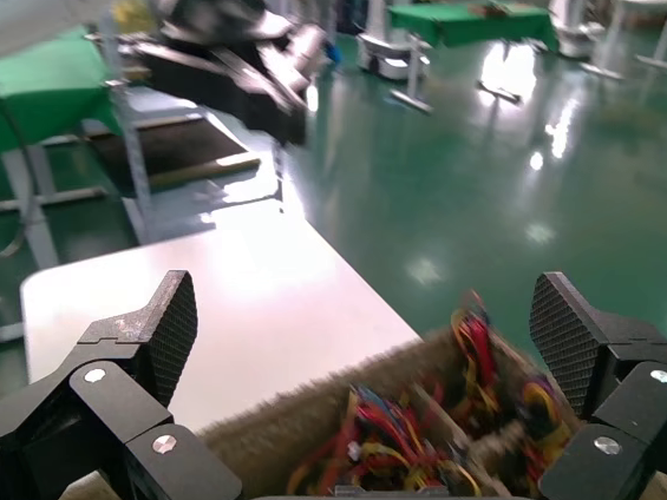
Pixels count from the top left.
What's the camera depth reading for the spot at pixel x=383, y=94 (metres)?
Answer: 4.01 m
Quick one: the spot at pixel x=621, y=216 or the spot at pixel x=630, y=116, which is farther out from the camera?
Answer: the spot at pixel x=630, y=116
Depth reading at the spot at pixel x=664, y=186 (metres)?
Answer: 2.78 m
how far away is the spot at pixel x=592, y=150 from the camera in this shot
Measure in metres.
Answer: 3.15 m
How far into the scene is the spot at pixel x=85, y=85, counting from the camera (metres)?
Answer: 1.35 m
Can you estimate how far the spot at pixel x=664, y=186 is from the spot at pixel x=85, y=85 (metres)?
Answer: 2.84 m
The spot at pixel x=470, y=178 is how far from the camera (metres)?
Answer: 2.80 m
